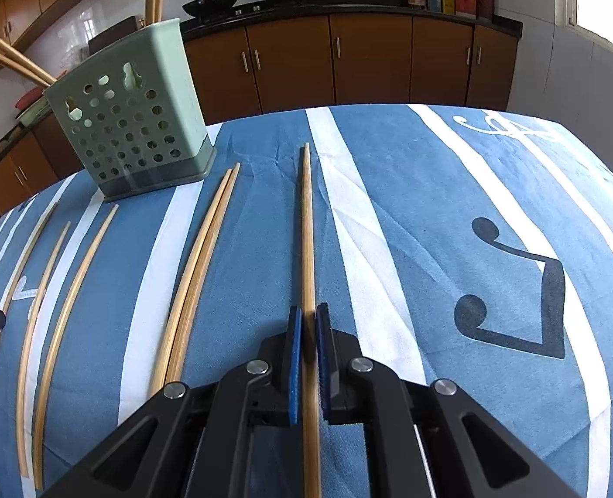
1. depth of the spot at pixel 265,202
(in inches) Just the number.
7.5
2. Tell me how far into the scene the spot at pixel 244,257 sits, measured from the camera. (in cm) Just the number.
16.0
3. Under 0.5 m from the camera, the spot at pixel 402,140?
Yes
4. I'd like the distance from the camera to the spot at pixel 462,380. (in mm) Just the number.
100
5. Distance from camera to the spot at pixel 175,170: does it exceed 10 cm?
Yes
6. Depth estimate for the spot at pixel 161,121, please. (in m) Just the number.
0.172
